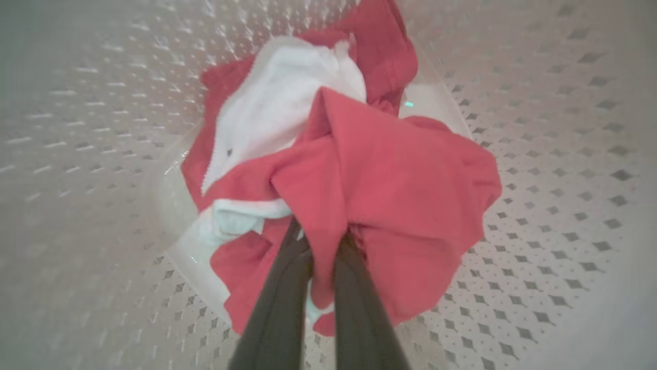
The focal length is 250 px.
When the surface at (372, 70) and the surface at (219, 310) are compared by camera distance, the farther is the surface at (219, 310).
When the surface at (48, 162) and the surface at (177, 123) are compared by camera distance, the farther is the surface at (177, 123).
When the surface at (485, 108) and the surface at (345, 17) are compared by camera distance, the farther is the surface at (485, 108).
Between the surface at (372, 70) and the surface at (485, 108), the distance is 7.7cm.
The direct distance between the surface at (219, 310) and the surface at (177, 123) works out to 14.7cm.
